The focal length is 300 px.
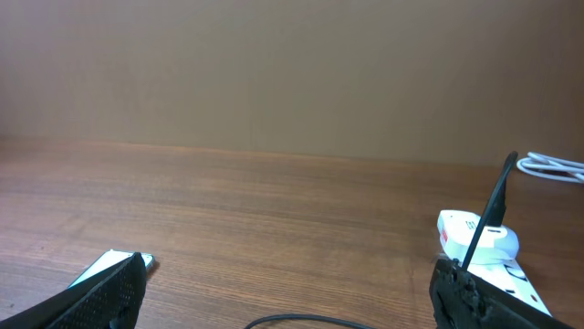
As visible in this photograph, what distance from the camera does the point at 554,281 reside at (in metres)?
0.32

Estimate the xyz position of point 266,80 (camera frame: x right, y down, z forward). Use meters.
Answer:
(-0.044, -0.165, 0.592)

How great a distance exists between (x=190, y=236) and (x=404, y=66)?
0.46 meters

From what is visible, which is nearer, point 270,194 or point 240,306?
point 240,306

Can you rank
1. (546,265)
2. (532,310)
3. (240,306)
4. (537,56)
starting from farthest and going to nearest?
(537,56) > (546,265) > (240,306) > (532,310)

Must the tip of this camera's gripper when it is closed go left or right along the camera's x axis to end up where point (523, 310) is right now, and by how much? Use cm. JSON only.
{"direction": "right", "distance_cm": 5.0}

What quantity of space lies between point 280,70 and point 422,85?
26.7 centimetres

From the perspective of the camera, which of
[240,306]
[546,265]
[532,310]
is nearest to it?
[532,310]

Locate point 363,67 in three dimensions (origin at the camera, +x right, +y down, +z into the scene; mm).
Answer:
(138, -178, 546)

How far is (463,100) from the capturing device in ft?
1.76

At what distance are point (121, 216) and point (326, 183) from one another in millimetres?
333

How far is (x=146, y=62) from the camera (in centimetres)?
62.8

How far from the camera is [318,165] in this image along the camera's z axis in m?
0.59

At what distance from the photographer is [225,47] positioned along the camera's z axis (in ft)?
1.90

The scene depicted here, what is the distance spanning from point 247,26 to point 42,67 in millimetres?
514

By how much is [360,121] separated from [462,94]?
7.27 inches

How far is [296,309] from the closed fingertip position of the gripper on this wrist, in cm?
23.0

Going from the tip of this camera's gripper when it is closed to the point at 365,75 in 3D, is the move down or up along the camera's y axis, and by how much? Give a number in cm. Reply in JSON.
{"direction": "up", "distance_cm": 19.9}

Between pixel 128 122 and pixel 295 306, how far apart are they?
0.61m

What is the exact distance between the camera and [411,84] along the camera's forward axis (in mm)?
543

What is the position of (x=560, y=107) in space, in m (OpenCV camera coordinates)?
(0.473, -0.098, 0.510)

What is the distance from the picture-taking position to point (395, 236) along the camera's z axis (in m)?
0.40

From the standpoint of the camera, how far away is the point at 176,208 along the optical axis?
462mm

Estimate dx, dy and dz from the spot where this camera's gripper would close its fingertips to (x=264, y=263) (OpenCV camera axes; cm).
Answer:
(-2.9, 8.4, 25.8)

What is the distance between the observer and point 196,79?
621mm

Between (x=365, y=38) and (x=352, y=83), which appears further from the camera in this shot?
(x=352, y=83)

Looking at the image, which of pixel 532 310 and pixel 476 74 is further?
pixel 476 74
